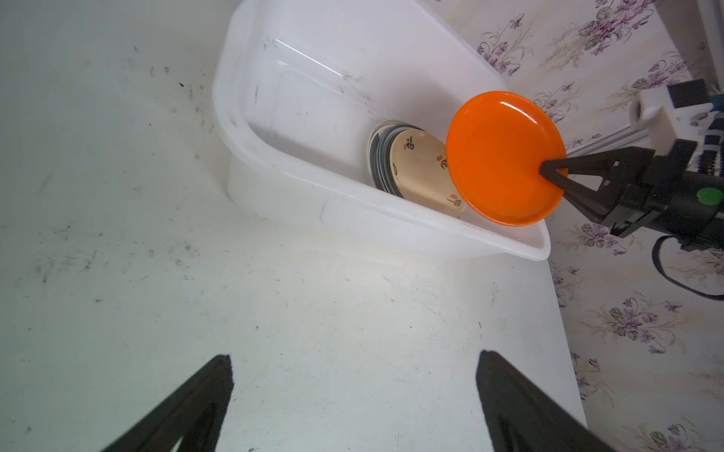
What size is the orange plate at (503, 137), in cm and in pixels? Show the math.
Actual span ≈ 15.3 cm
Opposite edges: (501, 224), (510, 93)
Apparent span = sqrt((510 - 501)^2 + (224 - 93)^2) = 131 px
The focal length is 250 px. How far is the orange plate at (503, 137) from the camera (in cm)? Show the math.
Depth = focal length * actual span / apparent span = 250 * 15.3 / 131 = 29.2 cm
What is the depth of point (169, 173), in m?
0.250
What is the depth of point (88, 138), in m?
0.223
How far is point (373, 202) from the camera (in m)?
0.196
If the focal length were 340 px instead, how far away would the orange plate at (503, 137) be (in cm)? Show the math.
Depth = focal length * actual span / apparent span = 340 * 15.3 / 131 = 39.7 cm
